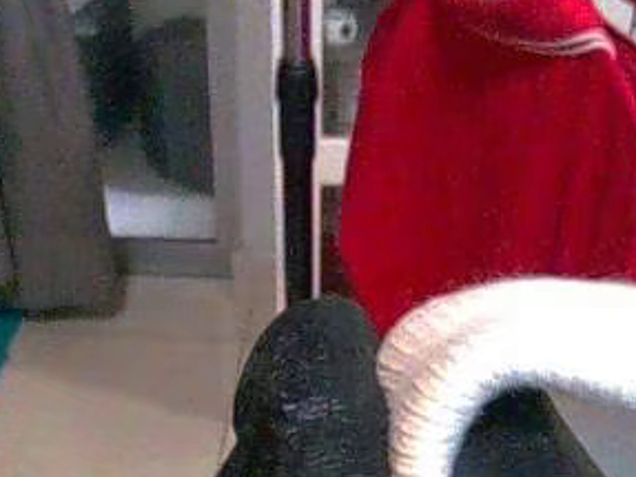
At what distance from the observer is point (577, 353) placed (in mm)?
66

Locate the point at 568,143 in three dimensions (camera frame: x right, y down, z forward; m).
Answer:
(0.130, -0.049, 0.468)

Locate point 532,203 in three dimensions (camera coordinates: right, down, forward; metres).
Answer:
(0.119, -0.019, 0.499)

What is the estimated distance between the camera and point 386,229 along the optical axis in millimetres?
667

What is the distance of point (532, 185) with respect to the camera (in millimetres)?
498

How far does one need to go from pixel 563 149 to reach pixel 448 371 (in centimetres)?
42.7

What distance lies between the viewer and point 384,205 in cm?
66.9

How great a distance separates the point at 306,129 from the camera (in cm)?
63.6

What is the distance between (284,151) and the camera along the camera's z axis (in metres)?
0.65

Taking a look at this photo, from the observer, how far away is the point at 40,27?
1274 mm

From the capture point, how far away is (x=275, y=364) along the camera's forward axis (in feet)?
0.23

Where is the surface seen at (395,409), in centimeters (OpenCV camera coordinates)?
(0.6, 1.3, 6.6)

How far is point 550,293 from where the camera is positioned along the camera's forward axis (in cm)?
7.1
